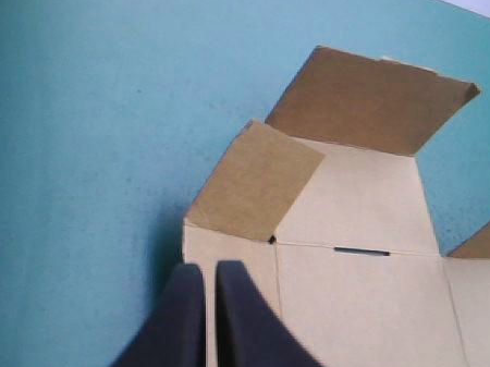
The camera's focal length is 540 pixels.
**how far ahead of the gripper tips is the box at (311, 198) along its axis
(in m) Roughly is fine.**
0.33

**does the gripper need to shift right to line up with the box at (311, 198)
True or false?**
true

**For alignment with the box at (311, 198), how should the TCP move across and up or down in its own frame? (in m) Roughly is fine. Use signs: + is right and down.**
0.09, 0.13

